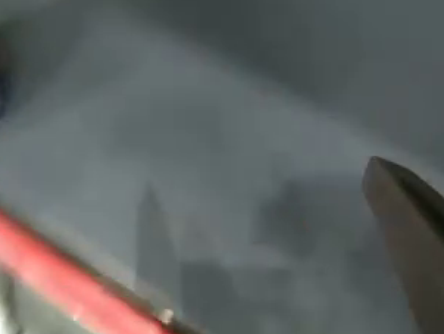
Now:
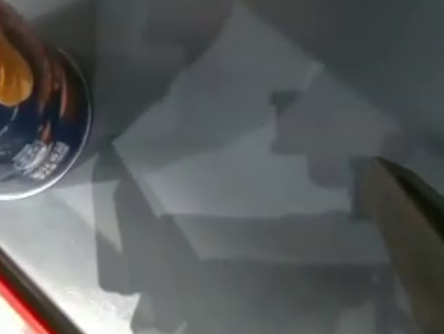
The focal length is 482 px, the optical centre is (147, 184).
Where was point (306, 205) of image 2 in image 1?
[147, 107]
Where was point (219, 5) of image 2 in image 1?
[75, 4]
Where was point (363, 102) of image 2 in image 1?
[174, 42]
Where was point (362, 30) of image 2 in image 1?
[166, 3]
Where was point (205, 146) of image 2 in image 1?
[76, 85]
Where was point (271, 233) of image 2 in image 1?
[127, 127]
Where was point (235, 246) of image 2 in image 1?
[105, 140]
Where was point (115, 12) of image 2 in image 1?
[7, 19]
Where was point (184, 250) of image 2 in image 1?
[71, 149]
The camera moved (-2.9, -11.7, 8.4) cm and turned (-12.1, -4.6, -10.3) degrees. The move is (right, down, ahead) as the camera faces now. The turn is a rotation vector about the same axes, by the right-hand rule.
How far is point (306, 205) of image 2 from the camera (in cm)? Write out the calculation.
Same point in image 1: (147, 107)
Lens distortion: small
Corrected for the turn = (147, 107) rotated by (12.1, 4.6, 10.3) degrees = (211, 2)
Parallax in y = 2 - 205 = -203 px
Pixels from centre = 2 - 184 = -182 px
Depth = (focal length · move down - pixels from centre · move ahead) / parallax = (482 · (-11.7) - (-182) · 8.4) / (-203) = (-5639.4 - (-1528.8)) / (-203) = -4110.6 / (-203) = 20.2 cm
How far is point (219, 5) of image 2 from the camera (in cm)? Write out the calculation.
Same point in image 1: (75, 4)
Lens distortion: small
Corrected for the turn = (75, 4) rotated by (12.1, 4.6, 10.3) degrees = (155, -130)
Parallax in y = -130 - 5 = -135 px
Pixels from centre = -130 - 184 = -314 px
Depth = (focal length · move down - pixels from centre · move ahead) / parallax = (482 · (-11.7) - (-314) · 8.4) / (-135) = (-5639.4 - (-2637.6)) / (-135) = -3001.8 / (-135) = 22.2 cm
